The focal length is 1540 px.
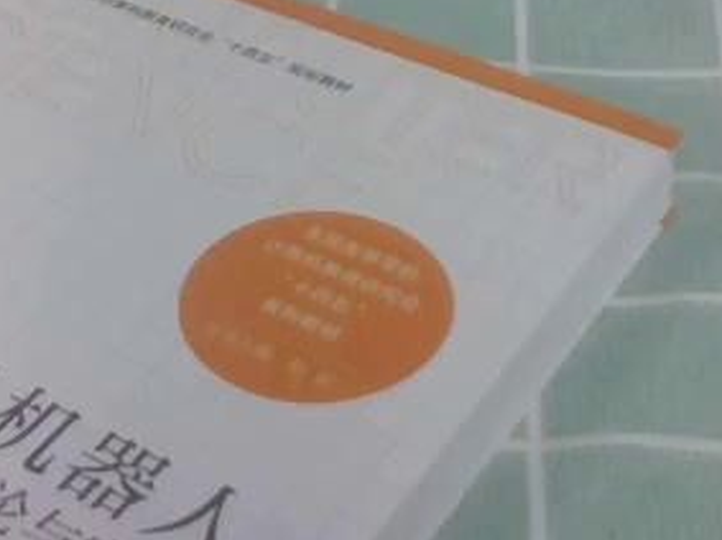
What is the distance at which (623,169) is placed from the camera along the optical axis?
0.317 m

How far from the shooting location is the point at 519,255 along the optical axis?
0.298m

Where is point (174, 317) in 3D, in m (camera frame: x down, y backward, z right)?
(0.009, -0.284, -0.035)

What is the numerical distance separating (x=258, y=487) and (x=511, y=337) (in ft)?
0.187

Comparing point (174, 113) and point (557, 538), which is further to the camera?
point (174, 113)

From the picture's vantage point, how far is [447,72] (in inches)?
13.44

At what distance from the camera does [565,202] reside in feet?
1.015

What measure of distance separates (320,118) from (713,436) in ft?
0.345

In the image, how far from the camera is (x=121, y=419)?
0.265 meters

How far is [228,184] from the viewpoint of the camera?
1.025 ft

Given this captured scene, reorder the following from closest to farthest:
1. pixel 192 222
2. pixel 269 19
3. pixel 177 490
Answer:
pixel 177 490
pixel 192 222
pixel 269 19

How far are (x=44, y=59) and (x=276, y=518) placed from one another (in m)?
0.141

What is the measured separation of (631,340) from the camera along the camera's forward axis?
304 mm

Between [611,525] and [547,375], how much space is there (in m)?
0.035

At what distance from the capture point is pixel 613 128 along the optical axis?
1.072 ft

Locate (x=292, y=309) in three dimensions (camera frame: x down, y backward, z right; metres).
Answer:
(0.007, -0.287, -0.013)

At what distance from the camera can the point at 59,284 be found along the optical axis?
0.952 feet

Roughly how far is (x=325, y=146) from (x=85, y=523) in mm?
106

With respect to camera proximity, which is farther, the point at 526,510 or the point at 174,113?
the point at 174,113

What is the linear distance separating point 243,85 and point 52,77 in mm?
43

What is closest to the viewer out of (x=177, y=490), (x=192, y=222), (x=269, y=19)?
(x=177, y=490)

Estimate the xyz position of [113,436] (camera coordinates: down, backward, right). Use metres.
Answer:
(0.029, -0.262, -0.042)
